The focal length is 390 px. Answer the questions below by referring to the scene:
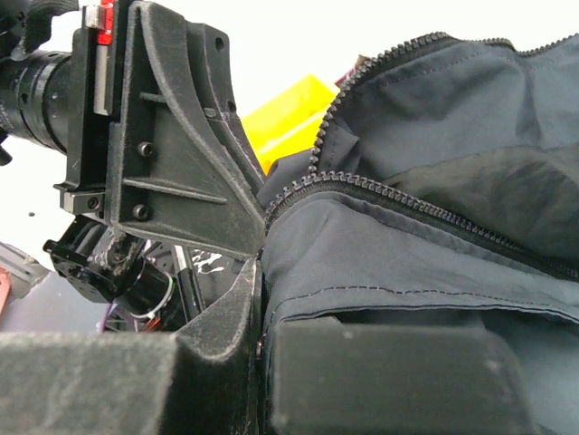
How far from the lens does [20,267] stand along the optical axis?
712 millimetres

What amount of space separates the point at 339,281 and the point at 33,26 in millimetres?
210

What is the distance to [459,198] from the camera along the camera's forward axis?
137 millimetres

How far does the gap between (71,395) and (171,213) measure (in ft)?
0.53

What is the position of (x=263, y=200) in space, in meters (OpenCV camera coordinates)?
(-0.011, -0.007, 0.168)

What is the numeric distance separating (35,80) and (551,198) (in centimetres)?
24.3

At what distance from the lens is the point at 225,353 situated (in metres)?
0.05

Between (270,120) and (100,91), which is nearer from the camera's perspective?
(100,91)

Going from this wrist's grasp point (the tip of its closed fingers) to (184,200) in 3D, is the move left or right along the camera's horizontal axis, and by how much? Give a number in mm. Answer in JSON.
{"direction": "left", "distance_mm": 43}

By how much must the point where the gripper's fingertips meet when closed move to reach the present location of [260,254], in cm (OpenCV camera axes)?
(-0.5, -0.5, 0.3)

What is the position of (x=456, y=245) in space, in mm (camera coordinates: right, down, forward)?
(58, 10, 135)

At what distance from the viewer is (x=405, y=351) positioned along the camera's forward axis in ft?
0.11

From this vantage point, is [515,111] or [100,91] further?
[100,91]

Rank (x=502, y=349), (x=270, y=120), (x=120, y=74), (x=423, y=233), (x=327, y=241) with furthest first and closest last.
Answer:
(x=270, y=120), (x=120, y=74), (x=423, y=233), (x=327, y=241), (x=502, y=349)

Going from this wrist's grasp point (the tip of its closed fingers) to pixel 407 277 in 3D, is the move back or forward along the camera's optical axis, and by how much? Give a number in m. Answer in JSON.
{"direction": "back", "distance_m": 0.040}

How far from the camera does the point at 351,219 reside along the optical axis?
0.12 metres

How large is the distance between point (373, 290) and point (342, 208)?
3.0cm

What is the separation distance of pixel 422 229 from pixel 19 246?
0.44 metres

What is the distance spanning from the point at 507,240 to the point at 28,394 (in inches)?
6.08

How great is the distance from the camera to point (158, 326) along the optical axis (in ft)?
1.54

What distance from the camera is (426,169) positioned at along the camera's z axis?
0.14 metres

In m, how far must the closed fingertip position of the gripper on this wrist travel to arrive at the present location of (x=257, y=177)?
0.05

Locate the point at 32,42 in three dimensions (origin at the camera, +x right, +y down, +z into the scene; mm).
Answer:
(-133, -91, 204)

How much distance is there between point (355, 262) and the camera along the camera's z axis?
0.10m

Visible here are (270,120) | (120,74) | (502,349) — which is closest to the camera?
(502,349)

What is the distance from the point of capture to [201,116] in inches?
6.90

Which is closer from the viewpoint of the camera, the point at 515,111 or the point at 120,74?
the point at 515,111
